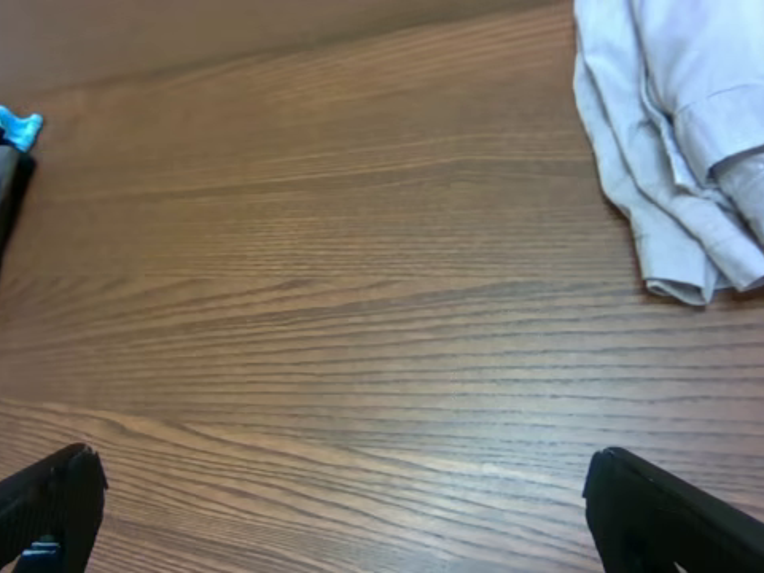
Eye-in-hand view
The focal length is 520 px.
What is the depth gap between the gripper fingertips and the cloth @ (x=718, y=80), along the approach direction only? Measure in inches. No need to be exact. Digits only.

9

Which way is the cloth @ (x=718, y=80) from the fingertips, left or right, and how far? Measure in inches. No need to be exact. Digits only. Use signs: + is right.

8

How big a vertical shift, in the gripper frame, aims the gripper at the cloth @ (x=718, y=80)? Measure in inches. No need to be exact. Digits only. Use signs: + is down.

-2

